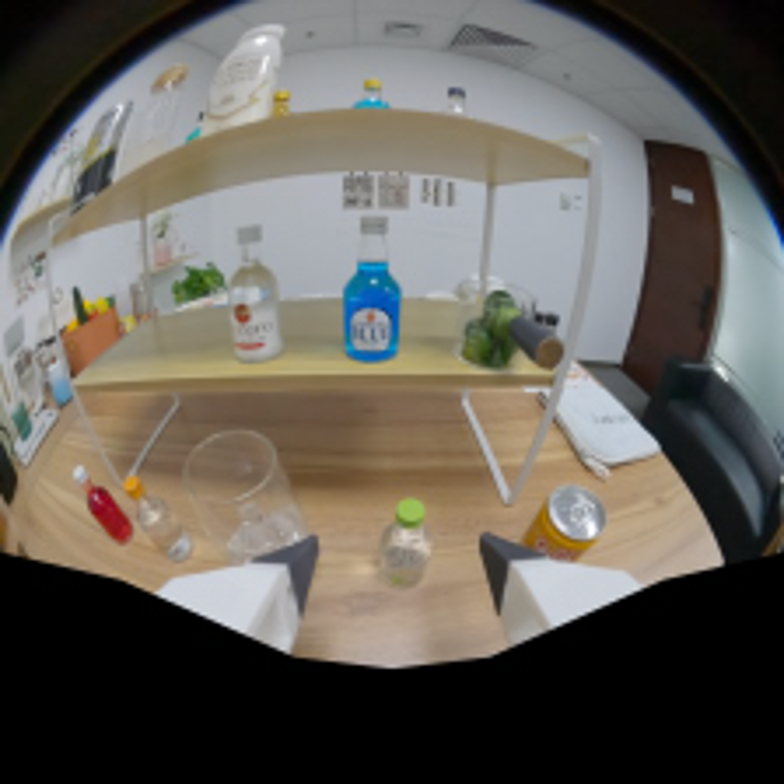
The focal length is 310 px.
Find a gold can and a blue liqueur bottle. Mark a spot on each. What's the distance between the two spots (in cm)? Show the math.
Gold can: pixel (568, 519), depth ≈ 17.1 cm
Blue liqueur bottle: pixel (372, 299), depth ≈ 18.9 cm
Offset in the image plane ≈ 19.8 cm
Depth offset = 18.9 − 17.1 = 1.8 cm
Straight-line distance = √(offset in the image plane² + depth offset²) = √(19.8² + 1.8²) = 19.9 cm
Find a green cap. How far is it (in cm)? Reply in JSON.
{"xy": [411, 512], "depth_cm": 17.8}
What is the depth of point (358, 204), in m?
1.631
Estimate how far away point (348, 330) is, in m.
0.207
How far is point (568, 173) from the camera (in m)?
0.148
